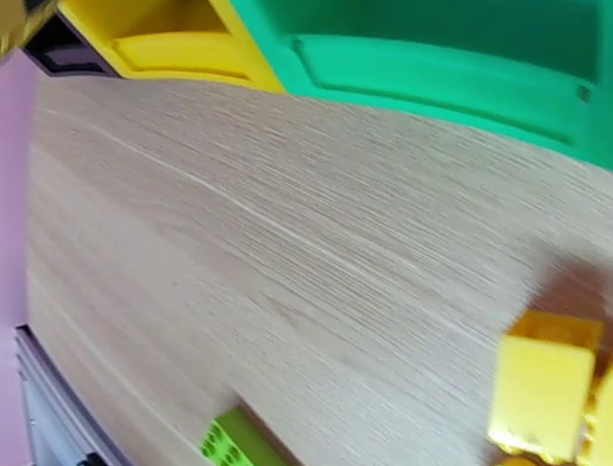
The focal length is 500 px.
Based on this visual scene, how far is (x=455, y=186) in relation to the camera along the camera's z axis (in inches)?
7.09

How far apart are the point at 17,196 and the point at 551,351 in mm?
561

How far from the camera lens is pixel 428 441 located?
200mm

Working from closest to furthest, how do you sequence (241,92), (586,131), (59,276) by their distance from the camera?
1. (586,131)
2. (241,92)
3. (59,276)

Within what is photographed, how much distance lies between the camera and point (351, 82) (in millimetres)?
158

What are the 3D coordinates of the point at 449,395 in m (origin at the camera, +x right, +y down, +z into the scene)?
(0.059, 0.065, 0.192)

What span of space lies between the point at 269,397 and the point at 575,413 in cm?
17.2

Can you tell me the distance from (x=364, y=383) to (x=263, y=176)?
108 millimetres

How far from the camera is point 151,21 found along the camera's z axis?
242 mm

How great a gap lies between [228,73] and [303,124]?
0.140 ft

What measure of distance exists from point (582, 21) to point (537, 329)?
10.5cm

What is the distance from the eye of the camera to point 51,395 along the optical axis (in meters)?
0.508

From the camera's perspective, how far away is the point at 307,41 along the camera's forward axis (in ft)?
0.502

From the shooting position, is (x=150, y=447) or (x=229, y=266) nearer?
(x=229, y=266)

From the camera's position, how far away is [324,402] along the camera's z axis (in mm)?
235

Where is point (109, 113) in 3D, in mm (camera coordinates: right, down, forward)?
(-137, -86, 326)

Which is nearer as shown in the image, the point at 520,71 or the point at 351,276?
the point at 520,71

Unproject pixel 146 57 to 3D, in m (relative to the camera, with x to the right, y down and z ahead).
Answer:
(-0.076, -0.087, 0.223)

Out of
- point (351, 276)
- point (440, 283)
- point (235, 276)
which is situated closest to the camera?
point (440, 283)

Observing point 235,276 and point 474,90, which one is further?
point 235,276

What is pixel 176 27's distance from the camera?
0.837ft

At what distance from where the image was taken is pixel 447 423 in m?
0.194

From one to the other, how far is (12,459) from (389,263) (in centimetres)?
73.7
